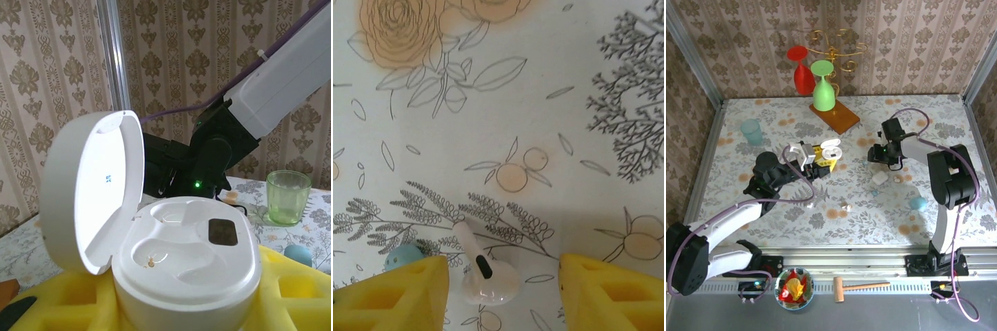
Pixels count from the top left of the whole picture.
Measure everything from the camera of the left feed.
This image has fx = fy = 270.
Estimate the distance from the camera to point (154, 186).
A: 321 millimetres B: 226 millimetres
Answer: A: 321 millimetres
Identify the one closer to the camera: point (257, 155) or point (176, 276).
A: point (176, 276) B: point (257, 155)
Answer: A: point (176, 276)
What's the range from the camera to the open charging case seen at (188, 257)?
A: 189 millimetres B: 96 millimetres C: 135 millimetres D: 69 millimetres
Answer: D: 69 millimetres
Measure how far the open charging case seen at (188, 257) and point (160, 127) are from each other.
A: 789 millimetres B: 498 millimetres
Answer: A: 789 millimetres
Is point (108, 138) in front of point (195, 163), as seen from the camera?
A: No B: Yes
Answer: B: Yes
How far off is point (134, 55) from whoever took this picture?
A: 790 millimetres B: 539 millimetres
Answer: A: 790 millimetres
